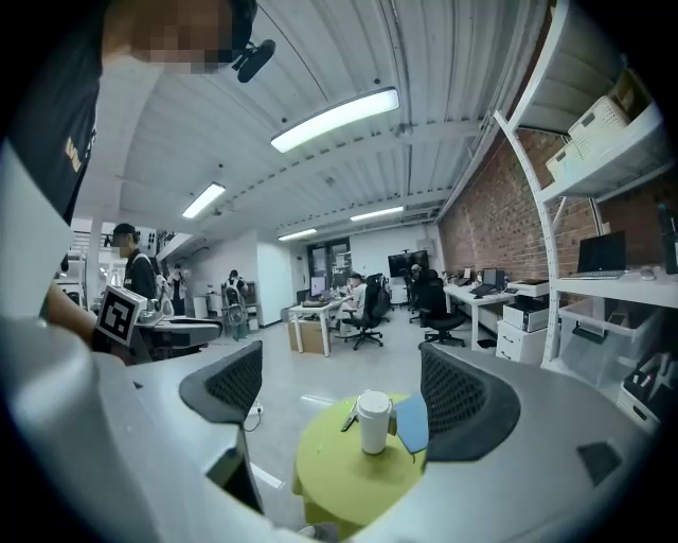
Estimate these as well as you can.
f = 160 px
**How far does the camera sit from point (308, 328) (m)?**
2.40 metres.

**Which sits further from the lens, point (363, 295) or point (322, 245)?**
Point (322, 245).

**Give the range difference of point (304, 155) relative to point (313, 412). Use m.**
0.84 metres.

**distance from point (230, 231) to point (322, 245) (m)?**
2.91 metres.

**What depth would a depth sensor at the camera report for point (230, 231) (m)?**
4.19 metres.

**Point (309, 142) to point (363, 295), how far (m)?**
2.34 metres.

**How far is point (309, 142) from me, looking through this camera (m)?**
1.74 metres.

